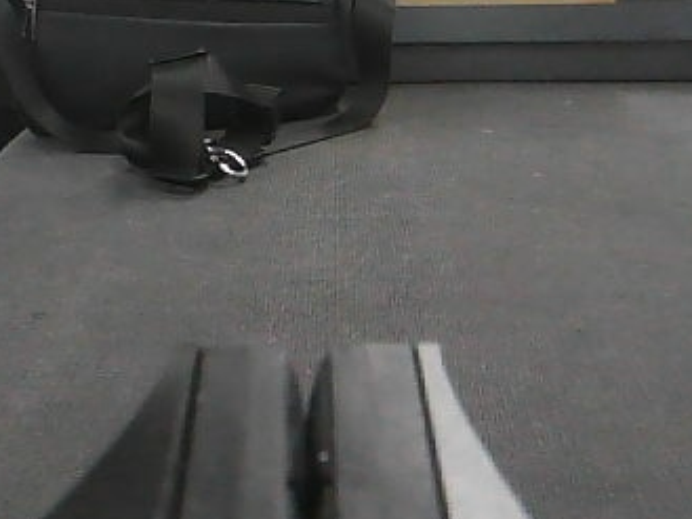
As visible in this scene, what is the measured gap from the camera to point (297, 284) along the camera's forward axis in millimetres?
575

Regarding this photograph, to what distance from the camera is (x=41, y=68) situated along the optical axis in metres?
0.822

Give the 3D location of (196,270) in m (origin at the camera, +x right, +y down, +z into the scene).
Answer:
(-0.085, 0.006, 0.595)

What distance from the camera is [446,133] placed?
0.844 m

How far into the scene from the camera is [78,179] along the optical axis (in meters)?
0.756

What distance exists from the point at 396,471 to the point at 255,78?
2.558ft

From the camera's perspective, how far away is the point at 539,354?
1.657ft

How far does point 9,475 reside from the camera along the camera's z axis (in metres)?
0.418

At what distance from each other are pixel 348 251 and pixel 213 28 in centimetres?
30.0

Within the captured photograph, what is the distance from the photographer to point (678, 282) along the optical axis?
22.80 inches

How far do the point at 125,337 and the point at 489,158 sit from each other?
356 mm

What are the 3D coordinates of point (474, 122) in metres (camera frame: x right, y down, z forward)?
(0.108, -0.114, 0.876)

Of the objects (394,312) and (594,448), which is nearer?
(594,448)

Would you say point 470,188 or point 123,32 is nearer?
point 470,188

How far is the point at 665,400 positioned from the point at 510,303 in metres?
0.106

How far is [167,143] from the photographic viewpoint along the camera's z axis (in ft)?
2.309

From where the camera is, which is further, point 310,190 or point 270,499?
point 310,190
